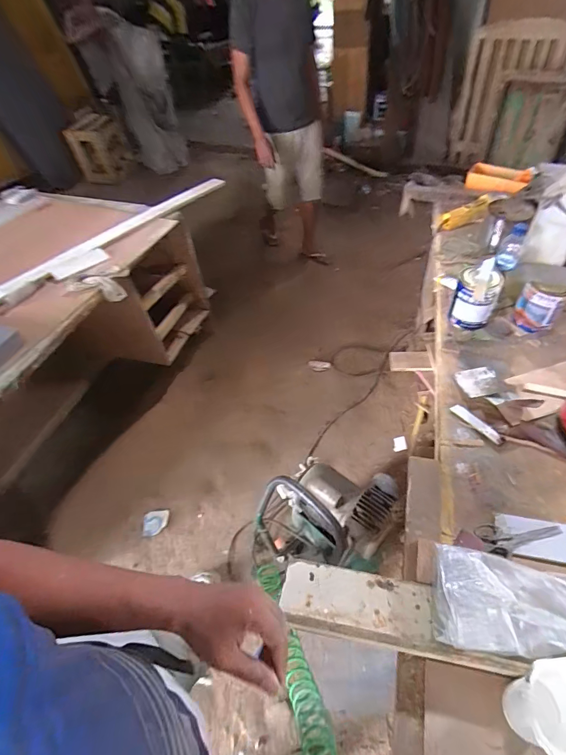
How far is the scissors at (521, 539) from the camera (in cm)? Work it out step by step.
Opposite edges: (473, 533), (560, 533)
Physical span across the line of sight ≈ 15.2 cm
Span in pixels = 560 - 473 = 87 px
Focal length ≈ 380 px
Distance = focal length × physical span / span in pixels = 380 × 15.2 / 87 = 66.4 cm
